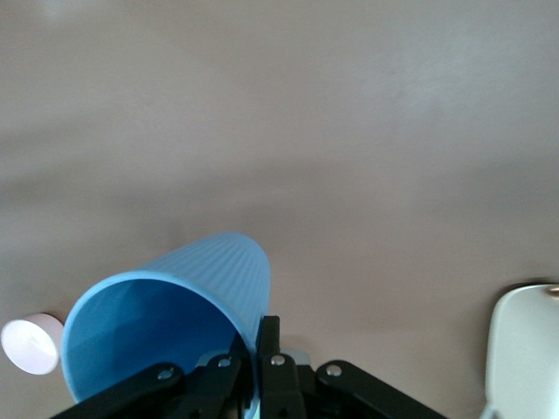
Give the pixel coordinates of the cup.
(167, 314)
